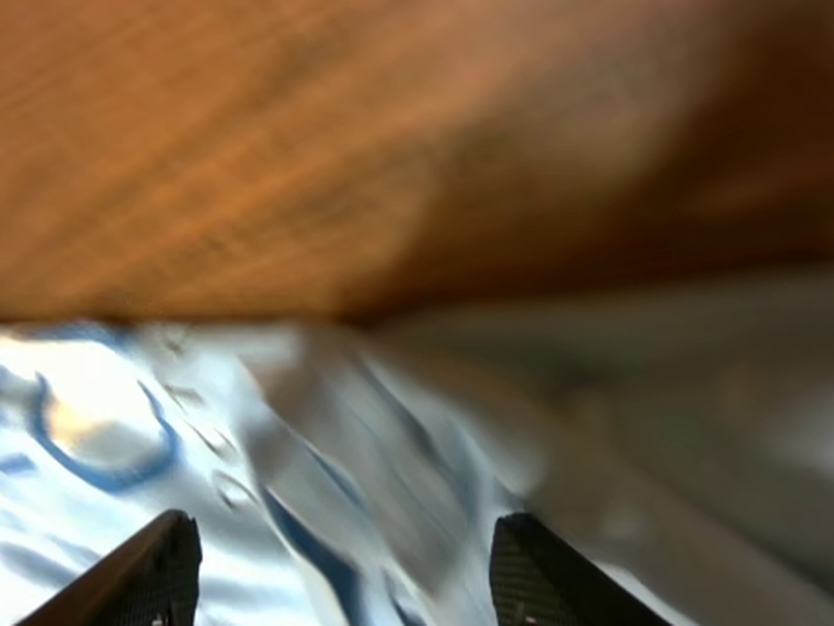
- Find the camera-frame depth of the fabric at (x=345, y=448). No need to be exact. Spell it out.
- Five inches
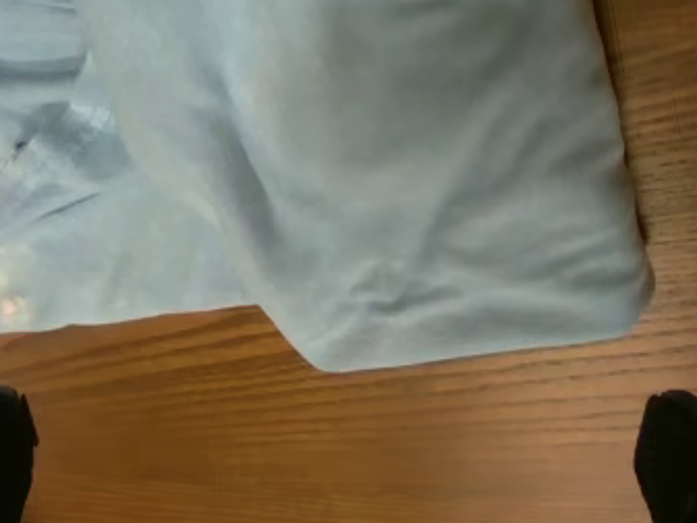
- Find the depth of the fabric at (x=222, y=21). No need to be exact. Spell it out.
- Eight inches
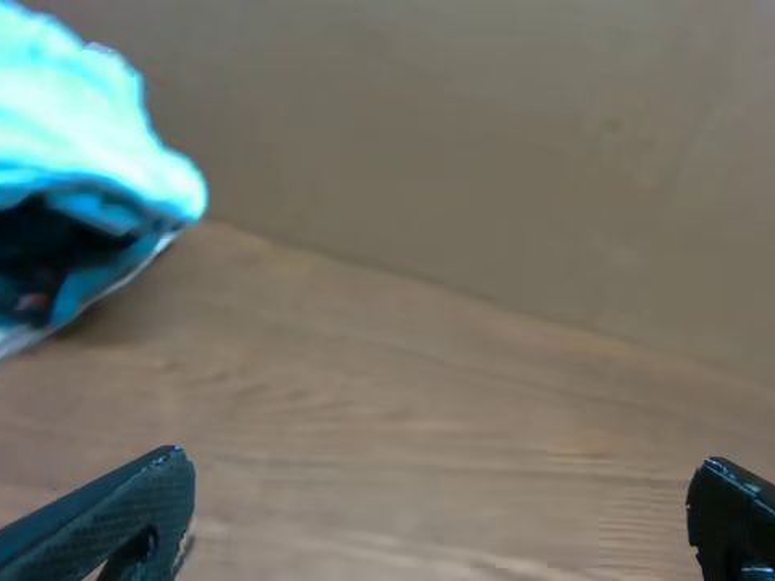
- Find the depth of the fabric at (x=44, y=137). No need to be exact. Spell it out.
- Eleven inches
